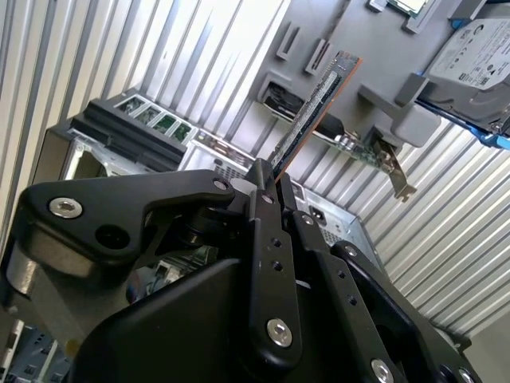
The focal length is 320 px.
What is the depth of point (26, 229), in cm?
6.2
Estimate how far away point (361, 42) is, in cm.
34.7
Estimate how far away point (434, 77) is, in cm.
33.4
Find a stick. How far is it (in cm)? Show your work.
Location: (315, 112)
Edges: (272, 168), (350, 54)
Size in the image = √((350 - 272)² + (168 - 54)²) = 138 px
Physical size ≈ 5.8 cm
Depth = focal length × physical size / size in the image = 320 × 5.8 / 138 = 13.4 cm
